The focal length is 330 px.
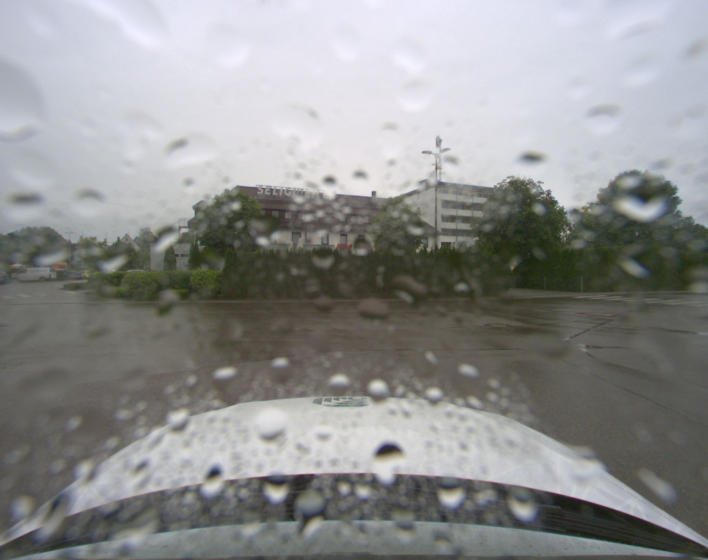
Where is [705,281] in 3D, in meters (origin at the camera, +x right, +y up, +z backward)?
(27.41, -0.04, -27.85)

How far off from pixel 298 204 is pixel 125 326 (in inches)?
1420

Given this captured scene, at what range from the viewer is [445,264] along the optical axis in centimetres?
2027

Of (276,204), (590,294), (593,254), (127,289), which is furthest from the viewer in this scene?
(276,204)

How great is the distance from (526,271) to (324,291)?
16.2 metres

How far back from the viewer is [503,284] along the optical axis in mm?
20581

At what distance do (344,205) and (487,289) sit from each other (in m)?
30.6

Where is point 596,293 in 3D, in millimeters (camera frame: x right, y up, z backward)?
(14645, -778, -21280)

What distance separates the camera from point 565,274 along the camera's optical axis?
76.7 ft

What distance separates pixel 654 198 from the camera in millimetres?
32374

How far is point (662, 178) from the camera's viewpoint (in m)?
32.5

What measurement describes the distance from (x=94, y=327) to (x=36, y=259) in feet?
177

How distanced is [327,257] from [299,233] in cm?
2308

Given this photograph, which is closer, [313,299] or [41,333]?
[41,333]

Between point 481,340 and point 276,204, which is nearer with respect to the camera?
point 481,340

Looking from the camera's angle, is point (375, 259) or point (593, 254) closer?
point (375, 259)

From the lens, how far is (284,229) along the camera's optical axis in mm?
40980

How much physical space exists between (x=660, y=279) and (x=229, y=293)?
30111 millimetres

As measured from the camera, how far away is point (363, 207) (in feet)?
158

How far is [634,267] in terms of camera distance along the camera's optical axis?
24288mm

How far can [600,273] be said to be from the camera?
75.2ft

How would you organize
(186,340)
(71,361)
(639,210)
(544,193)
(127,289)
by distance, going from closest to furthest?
(71,361)
(186,340)
(127,289)
(544,193)
(639,210)

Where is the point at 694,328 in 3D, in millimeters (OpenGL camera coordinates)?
(9026, -1255, -9503)
